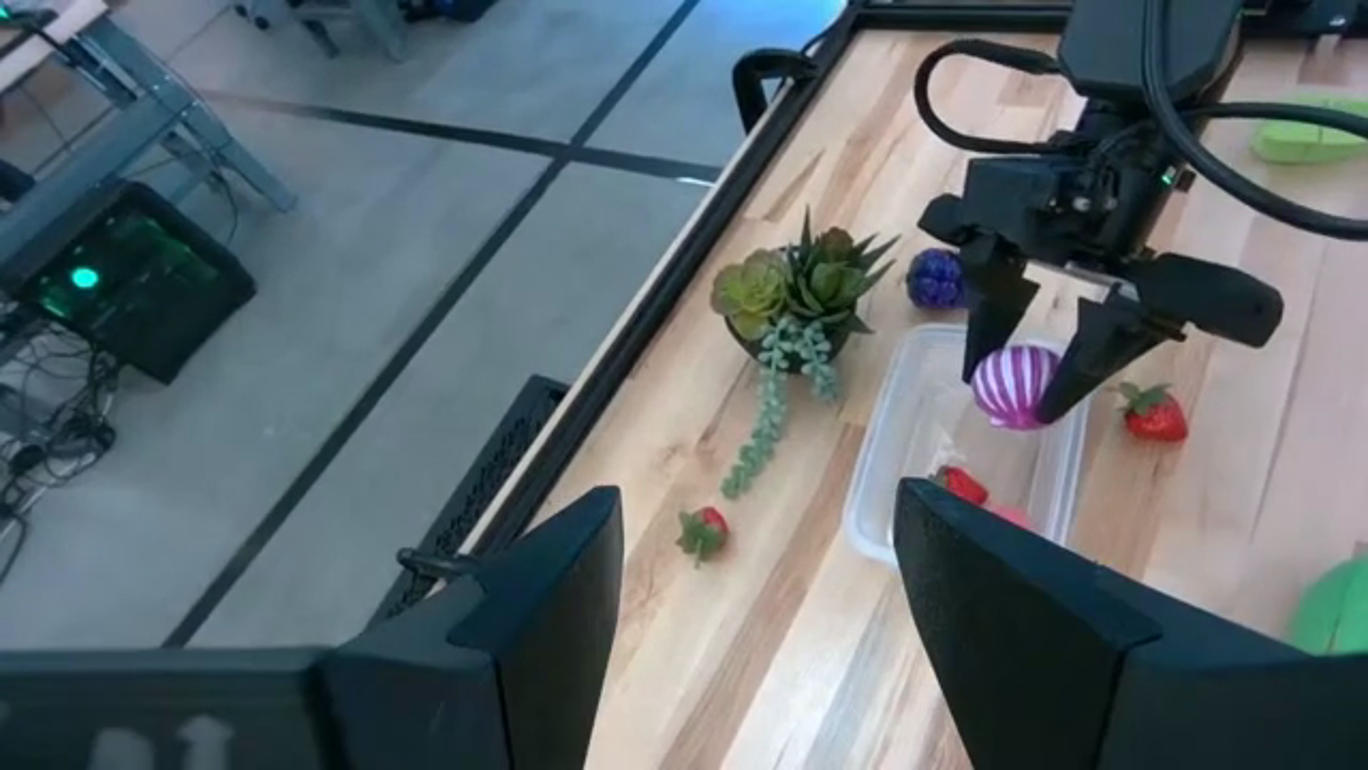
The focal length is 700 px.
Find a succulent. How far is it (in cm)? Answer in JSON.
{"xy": [749, 285], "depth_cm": 51.5}
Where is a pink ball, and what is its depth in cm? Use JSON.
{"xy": [1014, 373], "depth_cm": 38.9}
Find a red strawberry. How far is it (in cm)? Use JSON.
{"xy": [1157, 420], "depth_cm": 42.8}
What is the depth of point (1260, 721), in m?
0.045
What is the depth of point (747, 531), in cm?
49.9
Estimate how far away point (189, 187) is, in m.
2.638
